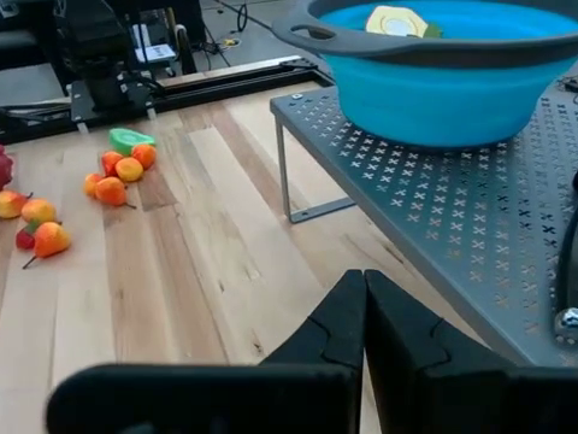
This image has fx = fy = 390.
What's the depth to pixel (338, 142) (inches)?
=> 10.9 inches
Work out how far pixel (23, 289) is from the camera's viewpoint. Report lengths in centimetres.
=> 38.7 centimetres
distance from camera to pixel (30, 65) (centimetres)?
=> 98.7 centimetres
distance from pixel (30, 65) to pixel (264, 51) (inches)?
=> 111.6 inches
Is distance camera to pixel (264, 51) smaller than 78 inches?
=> nope
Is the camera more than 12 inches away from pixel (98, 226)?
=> yep
